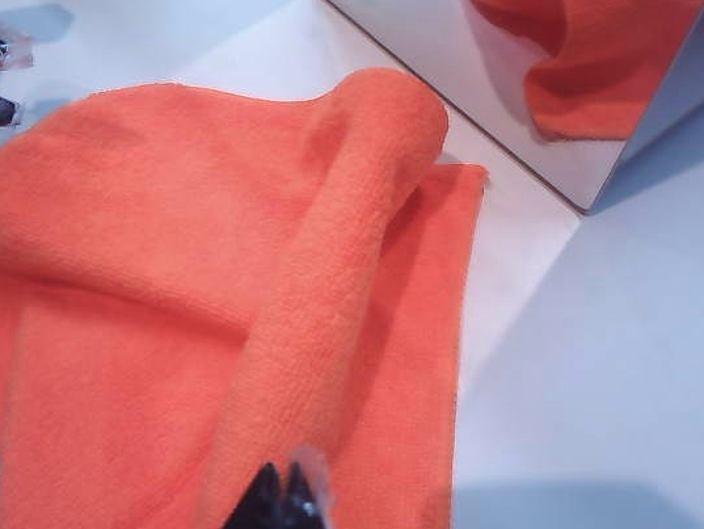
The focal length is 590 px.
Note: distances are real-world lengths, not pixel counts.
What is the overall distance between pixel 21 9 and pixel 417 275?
0.292 metres

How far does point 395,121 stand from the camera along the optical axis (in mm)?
210

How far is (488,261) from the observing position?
0.250 meters

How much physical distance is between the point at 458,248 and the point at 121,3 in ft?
0.812

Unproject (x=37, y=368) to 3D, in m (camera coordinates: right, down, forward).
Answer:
(-0.121, 0.040, 0.230)

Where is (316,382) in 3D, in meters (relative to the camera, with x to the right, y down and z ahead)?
(-0.011, 0.037, 0.186)

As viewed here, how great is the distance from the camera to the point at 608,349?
230 millimetres

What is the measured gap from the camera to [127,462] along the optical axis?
0.714 ft

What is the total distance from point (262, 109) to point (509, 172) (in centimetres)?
12.1

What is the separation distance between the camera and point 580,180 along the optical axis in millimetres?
241

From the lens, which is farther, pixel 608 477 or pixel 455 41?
pixel 455 41

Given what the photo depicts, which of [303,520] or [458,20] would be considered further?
[458,20]

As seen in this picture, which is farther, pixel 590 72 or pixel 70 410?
pixel 70 410

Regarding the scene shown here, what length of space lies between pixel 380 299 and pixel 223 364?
2.65 inches

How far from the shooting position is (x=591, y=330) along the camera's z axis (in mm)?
234

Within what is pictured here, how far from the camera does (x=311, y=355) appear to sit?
0.613 ft

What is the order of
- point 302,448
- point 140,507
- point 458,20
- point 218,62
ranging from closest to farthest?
1. point 302,448
2. point 140,507
3. point 458,20
4. point 218,62

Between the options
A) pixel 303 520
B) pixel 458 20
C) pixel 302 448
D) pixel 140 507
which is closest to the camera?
pixel 303 520

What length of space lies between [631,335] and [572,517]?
7.1 centimetres

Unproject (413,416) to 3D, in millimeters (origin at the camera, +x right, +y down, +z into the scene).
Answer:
(23, 56, 223)

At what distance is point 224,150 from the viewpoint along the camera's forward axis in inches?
10.85

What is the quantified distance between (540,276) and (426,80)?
11.2 cm

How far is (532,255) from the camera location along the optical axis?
0.249 meters
